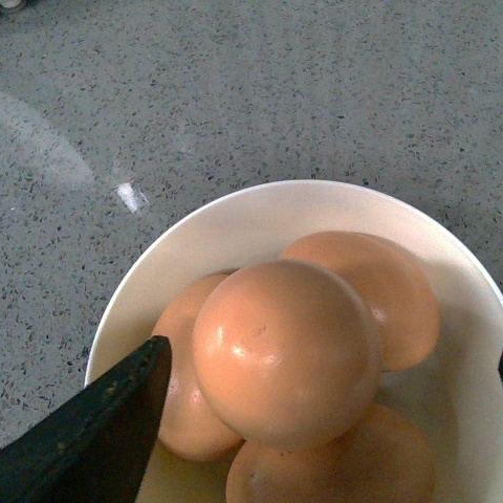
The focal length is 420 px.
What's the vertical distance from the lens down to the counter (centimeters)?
It's 15.9 cm up.
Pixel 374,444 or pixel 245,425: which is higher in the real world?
It's pixel 245,425.
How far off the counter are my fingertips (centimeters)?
I'd estimate 5.9 cm.
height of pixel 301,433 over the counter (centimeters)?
Its height is 7.0 cm.
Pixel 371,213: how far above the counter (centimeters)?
Its height is 4.6 cm.
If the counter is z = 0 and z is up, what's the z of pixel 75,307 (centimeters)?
It's 0.0 cm up.
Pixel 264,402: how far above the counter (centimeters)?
Its height is 7.5 cm.
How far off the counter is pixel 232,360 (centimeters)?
It's 7.8 cm up.
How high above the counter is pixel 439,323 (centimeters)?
Its height is 3.2 cm.
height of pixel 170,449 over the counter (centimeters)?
It's 3.3 cm up.
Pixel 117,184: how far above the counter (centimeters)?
Its height is 0.0 cm.
